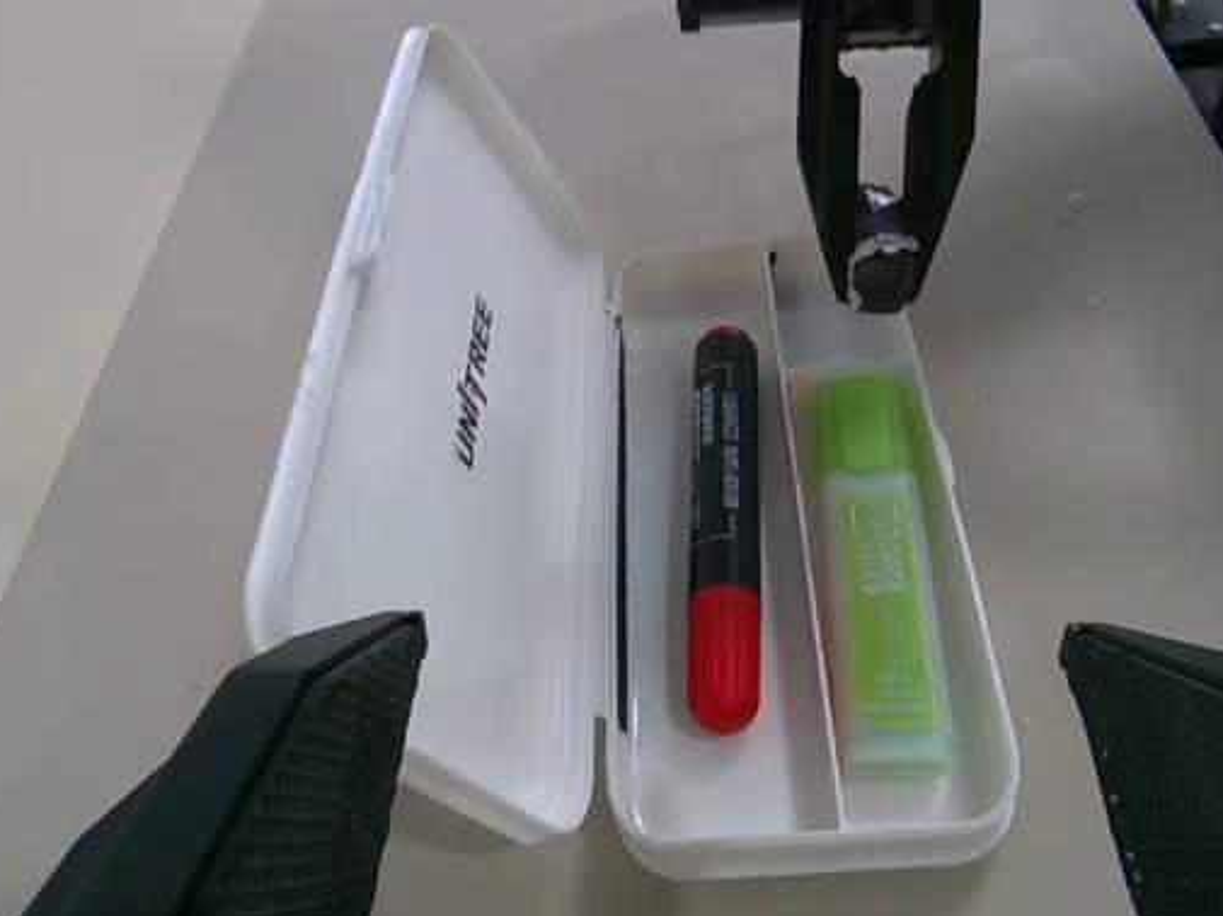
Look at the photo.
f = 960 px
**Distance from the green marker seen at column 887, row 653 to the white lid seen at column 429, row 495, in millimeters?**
104 millimeters.

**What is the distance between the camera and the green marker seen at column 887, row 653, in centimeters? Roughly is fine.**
21 centimeters.

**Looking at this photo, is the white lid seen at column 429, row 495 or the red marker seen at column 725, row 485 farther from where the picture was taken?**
The red marker.

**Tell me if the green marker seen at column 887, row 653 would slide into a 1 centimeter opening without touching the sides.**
Nope.

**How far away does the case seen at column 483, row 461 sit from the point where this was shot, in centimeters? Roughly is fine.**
21 centimeters.

